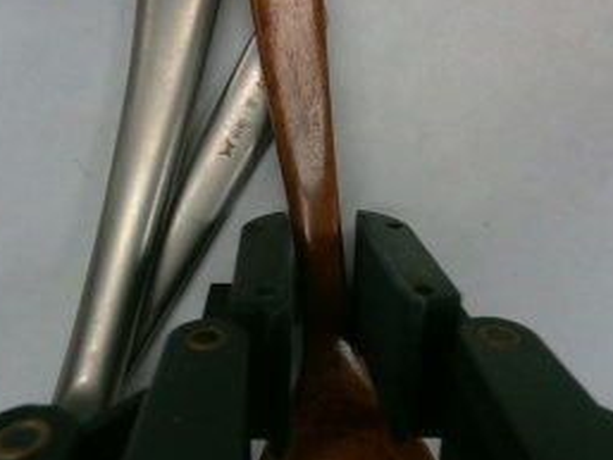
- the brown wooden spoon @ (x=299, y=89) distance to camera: 3.4 in
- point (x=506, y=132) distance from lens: 4.5 in
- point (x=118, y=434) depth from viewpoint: 2.5 in
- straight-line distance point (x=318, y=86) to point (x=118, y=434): 2.4 in
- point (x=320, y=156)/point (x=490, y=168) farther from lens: point (x=490, y=168)
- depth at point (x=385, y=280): 3.2 in
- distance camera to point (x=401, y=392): 3.0 in
